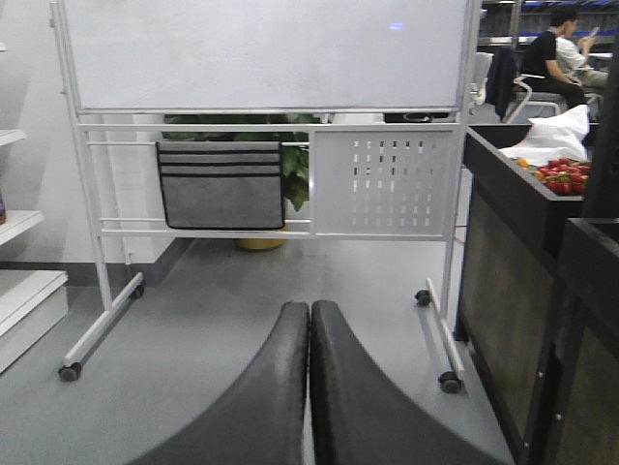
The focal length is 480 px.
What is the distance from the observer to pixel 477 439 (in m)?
1.278

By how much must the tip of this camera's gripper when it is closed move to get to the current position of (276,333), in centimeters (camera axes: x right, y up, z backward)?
(-0.6, 0.7, 2.4)

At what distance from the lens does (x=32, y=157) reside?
1953mm

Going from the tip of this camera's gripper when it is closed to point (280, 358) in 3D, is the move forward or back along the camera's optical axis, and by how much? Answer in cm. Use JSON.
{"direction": "back", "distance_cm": 3.2}

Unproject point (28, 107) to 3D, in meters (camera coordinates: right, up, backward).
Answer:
(-1.083, 0.433, -1.887)

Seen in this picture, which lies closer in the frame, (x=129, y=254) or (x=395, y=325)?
(x=395, y=325)

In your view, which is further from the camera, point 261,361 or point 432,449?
point 261,361

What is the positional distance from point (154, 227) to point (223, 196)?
61.5 cm

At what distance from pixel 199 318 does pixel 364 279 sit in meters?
0.733

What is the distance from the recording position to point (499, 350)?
1265mm

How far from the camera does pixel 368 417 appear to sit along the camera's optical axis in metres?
0.070

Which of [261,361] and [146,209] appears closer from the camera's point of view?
[261,361]

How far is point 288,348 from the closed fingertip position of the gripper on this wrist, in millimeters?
29

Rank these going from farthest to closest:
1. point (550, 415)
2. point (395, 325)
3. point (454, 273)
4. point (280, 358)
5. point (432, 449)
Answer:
1. point (454, 273)
2. point (395, 325)
3. point (550, 415)
4. point (280, 358)
5. point (432, 449)

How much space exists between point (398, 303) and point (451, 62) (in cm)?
101.4

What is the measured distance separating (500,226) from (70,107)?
52.07 inches

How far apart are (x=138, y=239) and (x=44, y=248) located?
1.392 feet

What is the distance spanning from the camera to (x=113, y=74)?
4.799ft

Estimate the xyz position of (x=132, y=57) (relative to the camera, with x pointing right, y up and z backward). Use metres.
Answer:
(-0.518, 0.478, -1.441)

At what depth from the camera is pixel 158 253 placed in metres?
2.127

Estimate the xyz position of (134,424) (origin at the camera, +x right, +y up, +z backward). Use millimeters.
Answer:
(-486, -586, -1370)

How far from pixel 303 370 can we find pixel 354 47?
55.02 inches

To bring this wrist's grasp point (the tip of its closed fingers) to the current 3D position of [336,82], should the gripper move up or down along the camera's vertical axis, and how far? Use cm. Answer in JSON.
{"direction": "up", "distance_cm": 42.8}

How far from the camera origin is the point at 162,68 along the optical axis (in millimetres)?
1441

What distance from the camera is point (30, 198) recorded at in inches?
79.38

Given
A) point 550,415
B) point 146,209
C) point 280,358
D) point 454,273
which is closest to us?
point 280,358

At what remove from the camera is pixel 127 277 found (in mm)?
2100
